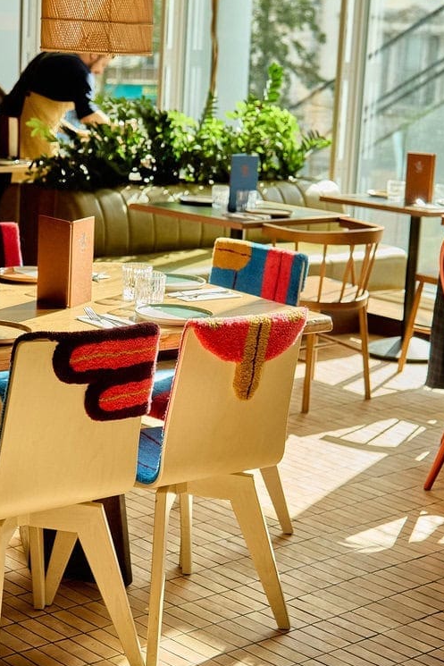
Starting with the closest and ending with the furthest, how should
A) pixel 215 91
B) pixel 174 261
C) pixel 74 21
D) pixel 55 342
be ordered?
1. pixel 55 342
2. pixel 74 21
3. pixel 174 261
4. pixel 215 91

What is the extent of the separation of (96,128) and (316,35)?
251cm

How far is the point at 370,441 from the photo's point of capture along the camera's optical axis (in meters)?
5.20

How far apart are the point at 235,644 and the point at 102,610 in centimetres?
44

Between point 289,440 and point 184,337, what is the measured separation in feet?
7.67

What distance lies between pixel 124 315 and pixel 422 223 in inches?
164

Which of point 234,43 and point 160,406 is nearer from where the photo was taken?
point 160,406

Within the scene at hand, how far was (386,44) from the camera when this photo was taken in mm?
8291

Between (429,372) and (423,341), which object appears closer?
(429,372)

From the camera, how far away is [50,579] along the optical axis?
3.41m

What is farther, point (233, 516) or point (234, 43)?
point (234, 43)

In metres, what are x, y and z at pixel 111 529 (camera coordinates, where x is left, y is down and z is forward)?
(0.34, 0.60, 3.48)

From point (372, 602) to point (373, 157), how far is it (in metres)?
5.41

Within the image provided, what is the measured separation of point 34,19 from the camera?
10.4 meters

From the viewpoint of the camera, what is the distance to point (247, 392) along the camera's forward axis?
3020 millimetres

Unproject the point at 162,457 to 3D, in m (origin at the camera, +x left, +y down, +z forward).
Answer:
(0.15, 0.32, 2.96)

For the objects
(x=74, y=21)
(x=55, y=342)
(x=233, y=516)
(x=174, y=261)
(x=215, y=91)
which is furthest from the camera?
(x=215, y=91)

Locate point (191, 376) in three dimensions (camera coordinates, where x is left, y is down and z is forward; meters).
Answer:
(0.08, 0.11, 2.90)

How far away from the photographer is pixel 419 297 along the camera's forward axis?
20.4 feet

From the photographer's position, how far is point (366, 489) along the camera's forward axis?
458 cm

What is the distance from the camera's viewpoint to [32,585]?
342 cm

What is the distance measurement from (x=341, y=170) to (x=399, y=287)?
1.23 metres

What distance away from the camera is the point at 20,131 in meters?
8.21
